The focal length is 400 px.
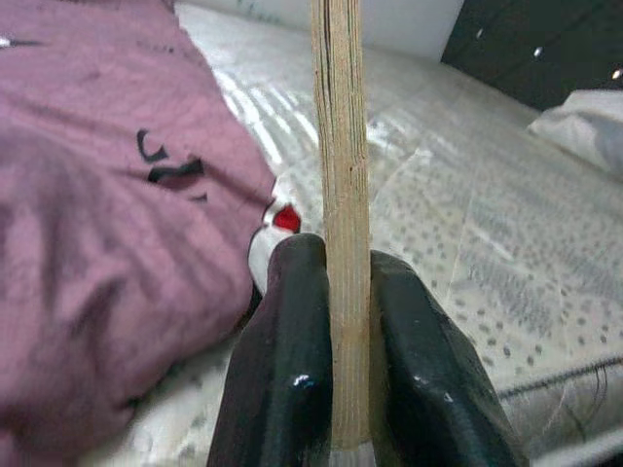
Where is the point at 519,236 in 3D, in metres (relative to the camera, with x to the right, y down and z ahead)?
(0.238, 0.004, 0.455)

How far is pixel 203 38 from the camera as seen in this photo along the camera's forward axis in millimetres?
869

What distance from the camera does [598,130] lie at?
0.869 metres

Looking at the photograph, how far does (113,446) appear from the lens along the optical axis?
0.171 m

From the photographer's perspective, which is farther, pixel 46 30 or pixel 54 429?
pixel 46 30

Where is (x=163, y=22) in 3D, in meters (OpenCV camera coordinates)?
(-0.274, -0.388, 0.731)

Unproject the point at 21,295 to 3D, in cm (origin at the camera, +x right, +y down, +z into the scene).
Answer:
(-10.1, 2.2, 13.9)

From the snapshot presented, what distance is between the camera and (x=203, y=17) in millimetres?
1096

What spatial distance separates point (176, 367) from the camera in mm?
207

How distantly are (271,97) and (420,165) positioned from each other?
0.261m

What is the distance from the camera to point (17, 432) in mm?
129

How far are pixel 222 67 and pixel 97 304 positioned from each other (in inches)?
25.29

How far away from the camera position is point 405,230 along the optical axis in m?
0.399

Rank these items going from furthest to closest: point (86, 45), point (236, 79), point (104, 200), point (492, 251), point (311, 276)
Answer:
point (236, 79)
point (86, 45)
point (492, 251)
point (104, 200)
point (311, 276)

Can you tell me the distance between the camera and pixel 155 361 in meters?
0.181

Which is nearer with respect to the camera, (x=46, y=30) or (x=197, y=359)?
(x=197, y=359)

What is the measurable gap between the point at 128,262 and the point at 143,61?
17.75 inches

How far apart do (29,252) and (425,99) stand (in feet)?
3.151

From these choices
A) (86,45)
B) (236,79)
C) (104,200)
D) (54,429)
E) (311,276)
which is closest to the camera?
(311,276)

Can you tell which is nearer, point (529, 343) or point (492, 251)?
point (529, 343)

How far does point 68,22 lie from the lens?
1.959 feet

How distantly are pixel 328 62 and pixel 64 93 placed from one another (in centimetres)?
40.0

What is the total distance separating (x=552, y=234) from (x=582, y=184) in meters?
0.315
